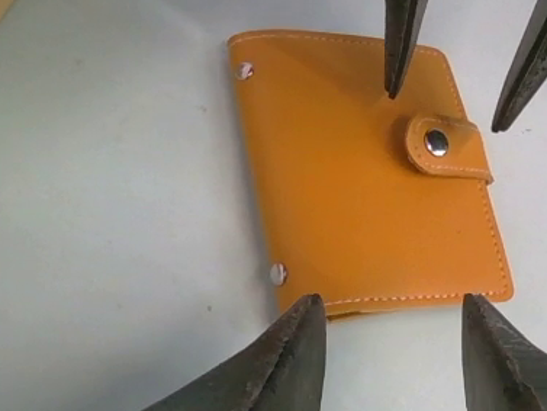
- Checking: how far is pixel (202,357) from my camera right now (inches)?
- Around 7.0 inches
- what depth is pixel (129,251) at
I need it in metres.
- Around 0.189 metres
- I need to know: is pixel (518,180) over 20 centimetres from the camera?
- Yes
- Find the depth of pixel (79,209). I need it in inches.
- Around 7.6 inches
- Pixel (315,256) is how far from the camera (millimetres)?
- Around 184 millimetres
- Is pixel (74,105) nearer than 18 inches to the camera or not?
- Yes
